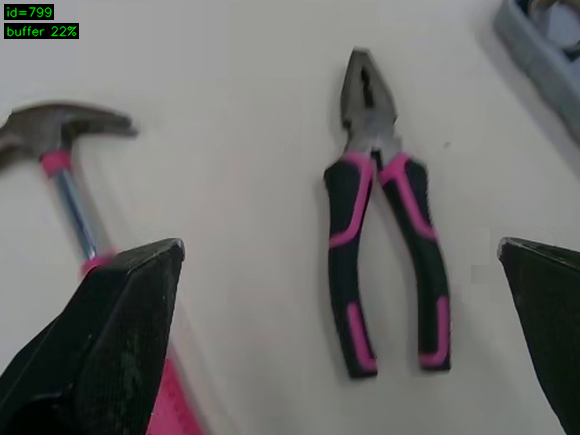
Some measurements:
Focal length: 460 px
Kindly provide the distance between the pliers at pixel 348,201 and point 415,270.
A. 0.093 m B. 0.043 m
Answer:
B
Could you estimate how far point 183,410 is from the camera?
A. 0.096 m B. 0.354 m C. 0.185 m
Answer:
C
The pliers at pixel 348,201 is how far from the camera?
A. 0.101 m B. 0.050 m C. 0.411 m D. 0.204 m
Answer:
D
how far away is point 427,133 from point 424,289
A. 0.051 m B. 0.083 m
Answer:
B
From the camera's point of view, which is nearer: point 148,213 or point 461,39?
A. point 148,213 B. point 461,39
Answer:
A
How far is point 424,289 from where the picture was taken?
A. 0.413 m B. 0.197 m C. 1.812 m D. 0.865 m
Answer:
B
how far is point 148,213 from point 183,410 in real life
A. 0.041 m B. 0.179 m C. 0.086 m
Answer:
C
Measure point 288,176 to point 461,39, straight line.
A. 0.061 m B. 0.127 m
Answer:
B
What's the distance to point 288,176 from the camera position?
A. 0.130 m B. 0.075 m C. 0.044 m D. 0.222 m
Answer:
D
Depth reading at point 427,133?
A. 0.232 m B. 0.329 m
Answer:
A
